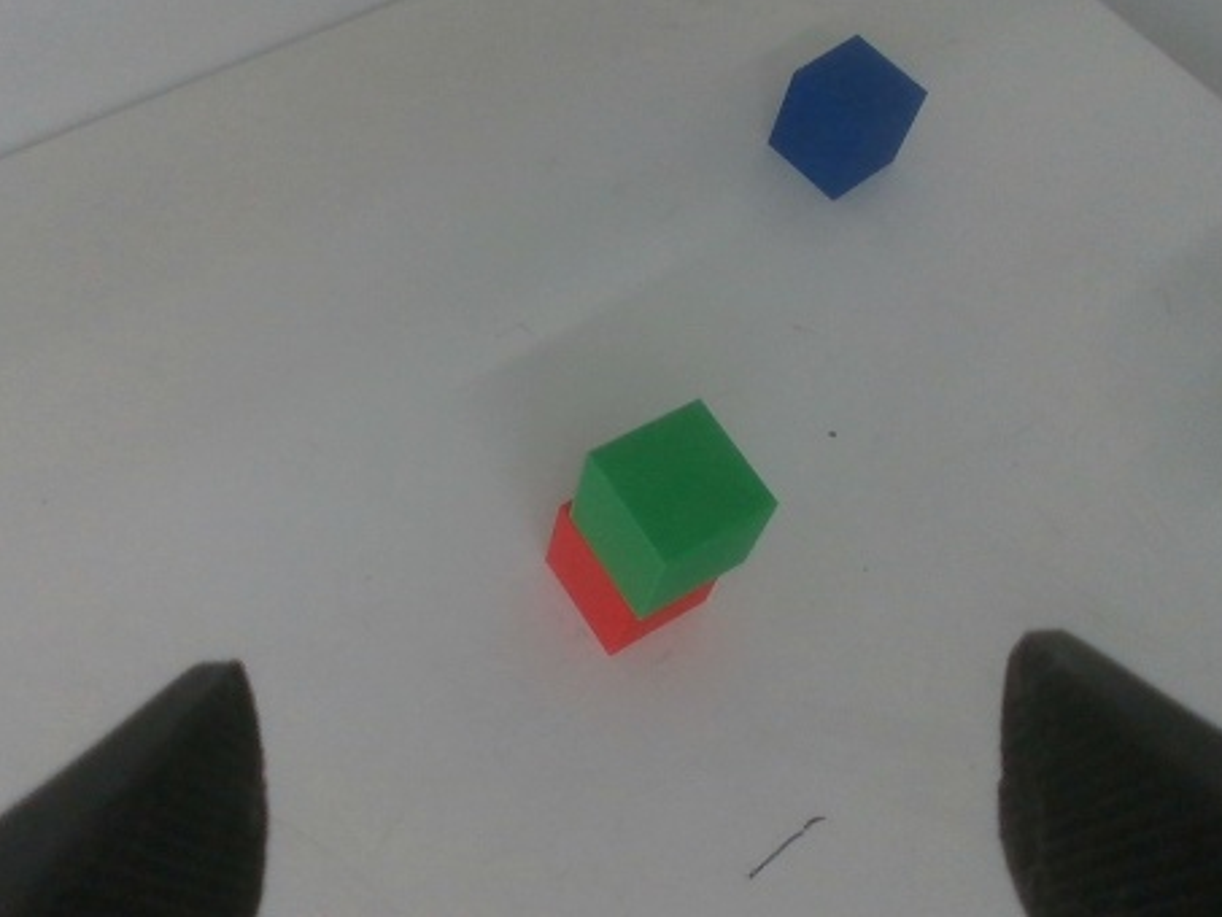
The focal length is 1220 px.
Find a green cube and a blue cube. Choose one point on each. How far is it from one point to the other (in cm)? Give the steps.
Green cube: at (673, 500), depth: about 42.9 cm
Blue cube: at (853, 98), depth: about 62.6 cm
Gap in the image plane: about 22.1 cm
Depth gap = 62.6 - 42.9 = 19.7 cm
Straight-line distance = sqrt(gap in the image plane^2 + depth gap^2) = sqrt(22.1^2 + 19.7^2) = 29.6 cm
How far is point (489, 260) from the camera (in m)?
0.602
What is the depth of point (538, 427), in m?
0.555
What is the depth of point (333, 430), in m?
0.540
